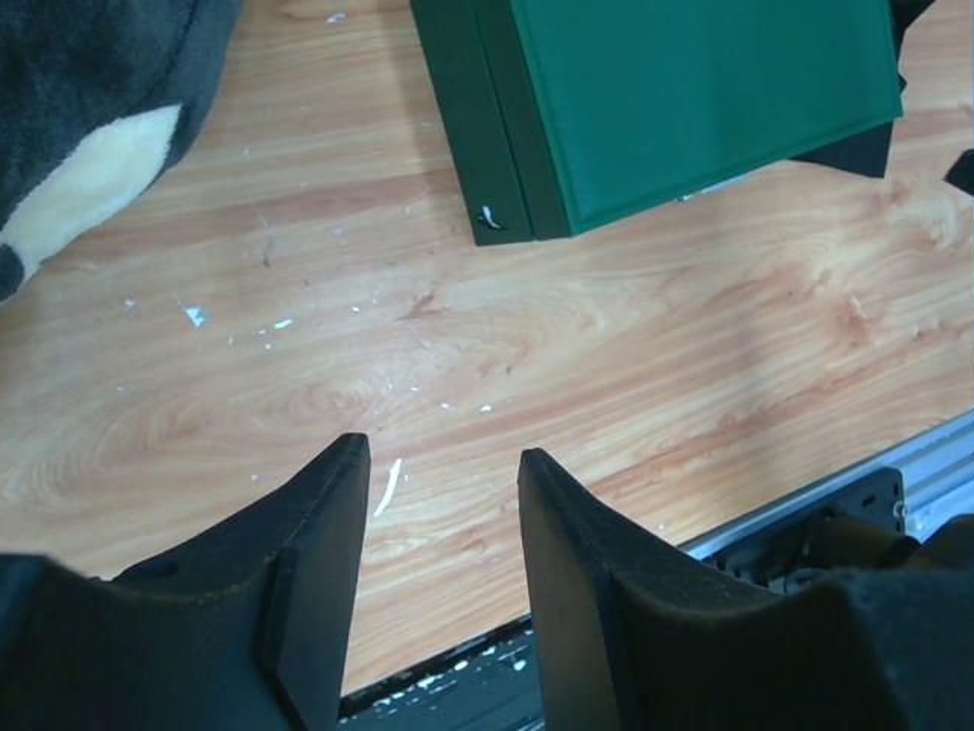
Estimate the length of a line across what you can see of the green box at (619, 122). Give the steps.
Real size ≈ 24.1 cm
Opposite edges: (445, 122), (886, 122)
Size in the image = 886 - 445 = 441 px
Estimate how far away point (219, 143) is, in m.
0.307
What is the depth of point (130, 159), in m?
0.223
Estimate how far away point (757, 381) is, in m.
0.468
